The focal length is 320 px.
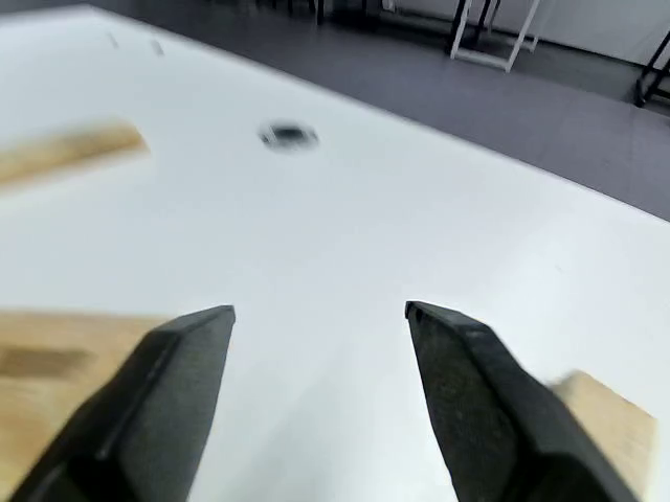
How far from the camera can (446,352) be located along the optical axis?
2.96 inches

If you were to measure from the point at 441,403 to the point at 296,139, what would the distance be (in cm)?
35.1

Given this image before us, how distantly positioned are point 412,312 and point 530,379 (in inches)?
1.66

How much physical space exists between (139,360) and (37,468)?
0.073 feet

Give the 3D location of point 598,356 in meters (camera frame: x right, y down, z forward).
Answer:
(0.165, 0.050, 0.196)

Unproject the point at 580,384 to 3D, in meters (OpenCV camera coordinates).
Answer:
(0.126, 0.055, 0.160)

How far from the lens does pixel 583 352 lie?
197 mm

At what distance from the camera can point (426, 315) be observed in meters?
0.088

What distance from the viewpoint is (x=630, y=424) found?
0.479ft

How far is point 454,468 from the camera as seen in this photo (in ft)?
0.230

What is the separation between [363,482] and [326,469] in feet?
0.060

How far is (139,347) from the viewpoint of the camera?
6.8cm

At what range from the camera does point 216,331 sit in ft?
0.289

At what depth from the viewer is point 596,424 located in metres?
0.145

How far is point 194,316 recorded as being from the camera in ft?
0.289

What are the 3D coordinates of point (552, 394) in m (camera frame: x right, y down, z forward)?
(0.040, 0.021, 0.057)
